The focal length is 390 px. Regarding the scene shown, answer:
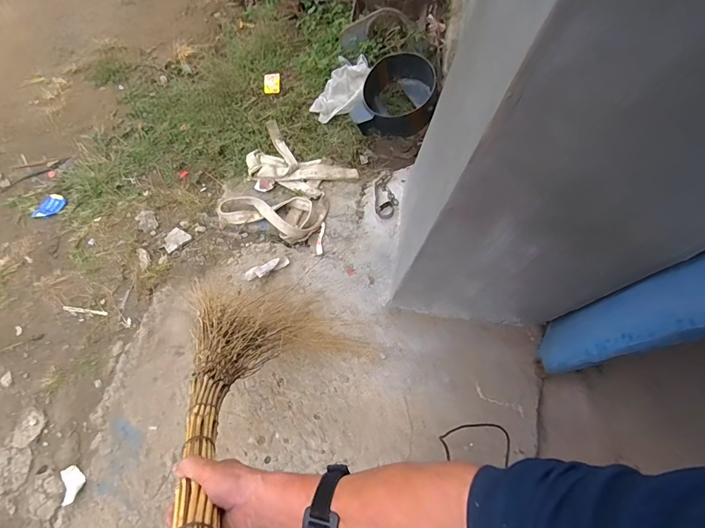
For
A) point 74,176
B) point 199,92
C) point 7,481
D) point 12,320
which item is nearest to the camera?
point 7,481

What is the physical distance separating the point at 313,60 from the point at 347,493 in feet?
5.892

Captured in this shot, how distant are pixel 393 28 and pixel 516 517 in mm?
1777

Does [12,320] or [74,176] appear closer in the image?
[12,320]

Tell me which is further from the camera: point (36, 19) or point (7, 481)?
point (36, 19)

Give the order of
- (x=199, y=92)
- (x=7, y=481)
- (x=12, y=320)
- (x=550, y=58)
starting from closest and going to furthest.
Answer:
1. (x=550, y=58)
2. (x=7, y=481)
3. (x=12, y=320)
4. (x=199, y=92)

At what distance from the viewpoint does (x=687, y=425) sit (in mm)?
1399

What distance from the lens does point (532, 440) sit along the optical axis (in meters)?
1.159

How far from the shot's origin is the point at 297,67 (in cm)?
174.9

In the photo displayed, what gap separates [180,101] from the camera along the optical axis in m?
1.651

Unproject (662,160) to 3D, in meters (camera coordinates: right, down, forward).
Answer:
(0.511, -0.170, 0.684)

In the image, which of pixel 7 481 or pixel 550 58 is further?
pixel 7 481

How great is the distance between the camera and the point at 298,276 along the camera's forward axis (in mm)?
1383

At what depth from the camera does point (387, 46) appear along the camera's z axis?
65.63 inches

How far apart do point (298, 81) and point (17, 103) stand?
117.7 cm

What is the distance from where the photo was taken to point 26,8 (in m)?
1.766

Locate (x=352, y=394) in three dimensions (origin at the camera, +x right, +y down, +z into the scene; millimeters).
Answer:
(-3, 413, 1207)

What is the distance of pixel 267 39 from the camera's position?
1764 mm

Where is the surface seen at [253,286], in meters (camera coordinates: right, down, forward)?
(-0.353, 0.083, 1.344)

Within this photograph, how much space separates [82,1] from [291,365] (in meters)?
1.988

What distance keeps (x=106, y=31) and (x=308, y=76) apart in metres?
0.969

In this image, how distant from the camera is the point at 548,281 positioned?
1005 mm

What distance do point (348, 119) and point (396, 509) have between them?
1.605 m
